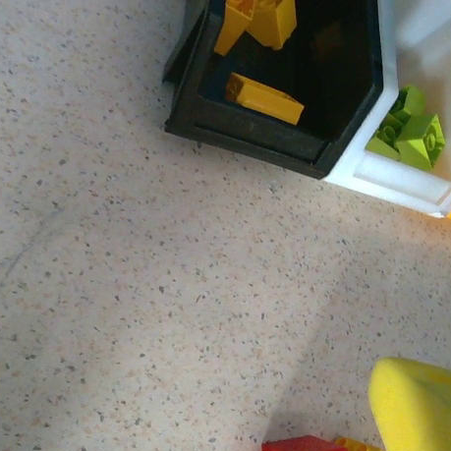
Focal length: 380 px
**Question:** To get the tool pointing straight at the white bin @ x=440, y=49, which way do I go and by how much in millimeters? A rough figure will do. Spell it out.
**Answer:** Right two hundred twenty-four millimetres, then up sixty-seven millimetres

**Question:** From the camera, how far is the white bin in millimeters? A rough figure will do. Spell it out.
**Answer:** Three hundred twenty-eight millimetres

